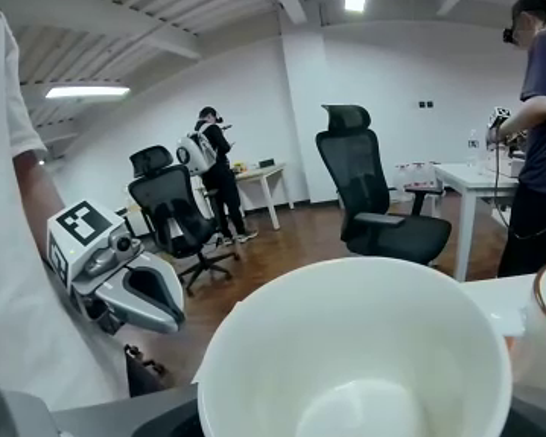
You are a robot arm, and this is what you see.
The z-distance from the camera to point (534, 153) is 45.4 cm.
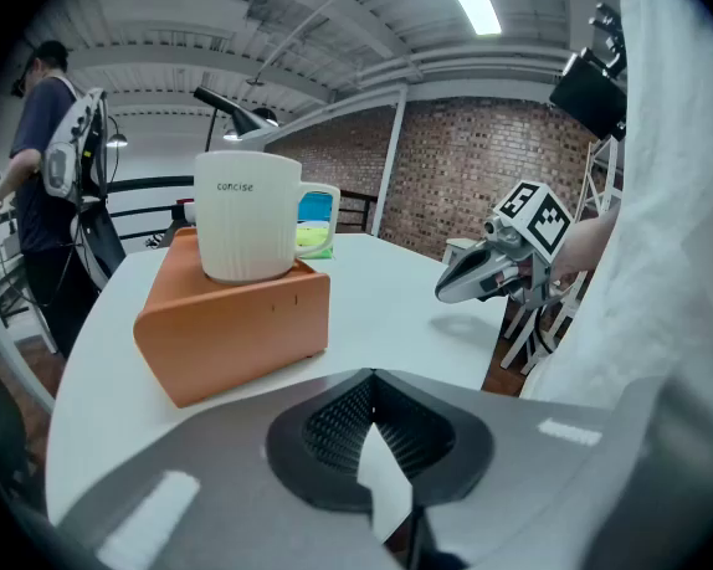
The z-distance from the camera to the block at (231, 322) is 11.3 cm.
